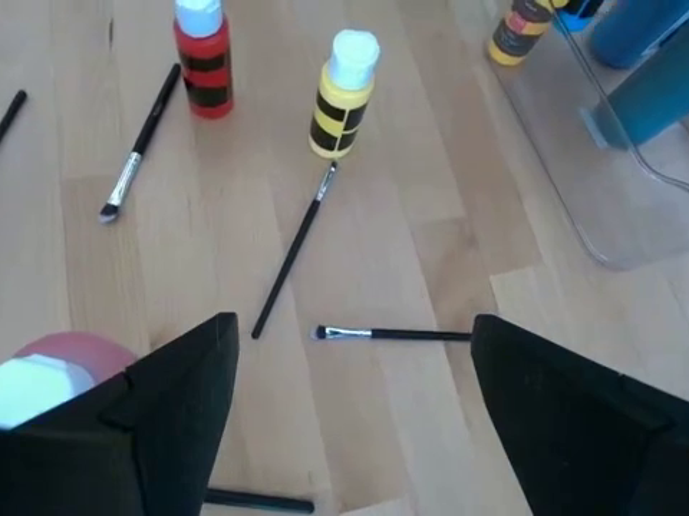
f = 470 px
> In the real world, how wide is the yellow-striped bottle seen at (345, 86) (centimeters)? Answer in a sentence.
In reality, the yellow-striped bottle seen at (345, 86) is 3.0cm wide.
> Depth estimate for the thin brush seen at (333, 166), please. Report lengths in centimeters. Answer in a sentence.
The camera is separated from the thin brush seen at (333, 166) by 34.5cm.
